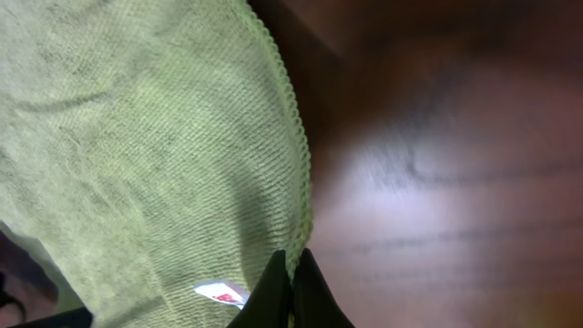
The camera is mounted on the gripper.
Q: Please report the distance between the lens and pixel x=467, y=166.
A: 101 mm.
Q: Find the depth of pixel x=221, y=183.
A: 138 mm.
Q: Please tell me whether pixel x=497, y=117 or pixel x=46, y=110 is farther from the camera.
A: Pixel x=46, y=110.
Q: What's the distance to pixel x=240, y=189 from the camera position?
A: 132 mm.
Q: Can you estimate how far pixel x=497, y=117 is from pixel x=221, y=183?
A: 110 mm.
Q: Tell me the distance between the camera and pixel x=514, y=176.
A: 98 mm.
Q: Using depth, how far is pixel x=240, y=189 from pixel x=514, y=176?
A: 103 mm.
Q: Is the camera more than 200 mm away from pixel x=434, y=51? True or false?
A: False.
